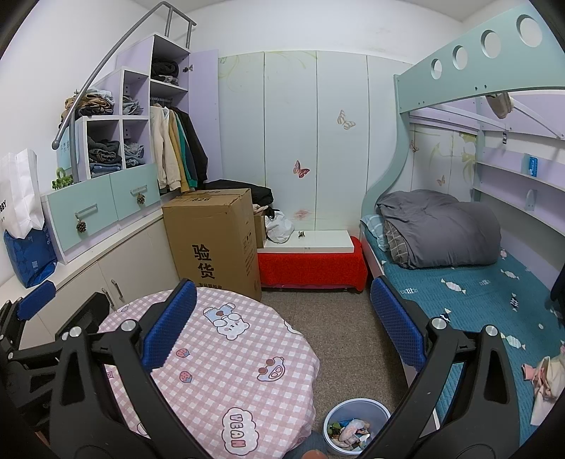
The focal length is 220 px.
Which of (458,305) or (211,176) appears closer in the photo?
(458,305)

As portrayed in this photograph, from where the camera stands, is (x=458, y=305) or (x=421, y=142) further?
(x=421, y=142)

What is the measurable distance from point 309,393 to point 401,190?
1650mm

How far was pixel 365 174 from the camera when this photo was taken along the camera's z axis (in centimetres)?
157.4

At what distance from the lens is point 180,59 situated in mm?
1283

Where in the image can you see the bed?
(476, 303)

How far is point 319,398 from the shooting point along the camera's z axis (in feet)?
2.545

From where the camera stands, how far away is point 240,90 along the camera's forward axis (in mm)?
1459

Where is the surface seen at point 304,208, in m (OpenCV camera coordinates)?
(0.168, -0.074, 1.724)

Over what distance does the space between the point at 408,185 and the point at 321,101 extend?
0.944 metres

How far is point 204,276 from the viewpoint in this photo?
118.0cm

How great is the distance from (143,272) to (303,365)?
3.090ft

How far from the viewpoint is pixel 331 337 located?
1.171 metres

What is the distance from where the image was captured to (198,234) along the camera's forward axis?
1084 mm

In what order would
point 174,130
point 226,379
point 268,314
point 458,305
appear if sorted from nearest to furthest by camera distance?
point 226,379, point 268,314, point 458,305, point 174,130

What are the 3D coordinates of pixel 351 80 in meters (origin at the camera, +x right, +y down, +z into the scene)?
(0.505, -1.029, 1.342)

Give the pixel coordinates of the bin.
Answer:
(357, 427)

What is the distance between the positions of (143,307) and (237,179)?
1333 millimetres

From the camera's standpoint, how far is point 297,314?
1.379 m
